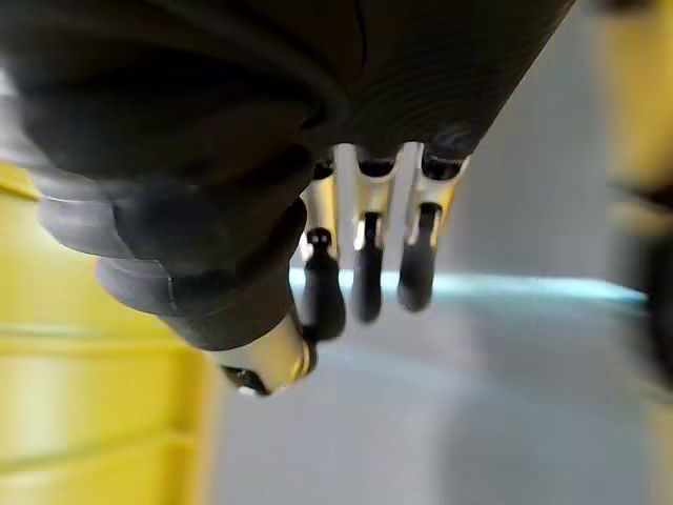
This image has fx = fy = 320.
how far between the spot at 473,45 and the spot at 310,351
(Unit: inches)
Answer: about 5.5 in
How far is the spot at 410,470 from the spot at 276,264, in inches?
Answer: about 32.6 in
How much distance lies between the spot at 390,351 and the spot at 319,155, point to point, in inches?
Answer: about 30.8 in
does the camera sit more than 1.6 in from the spot at 276,264
Answer: yes
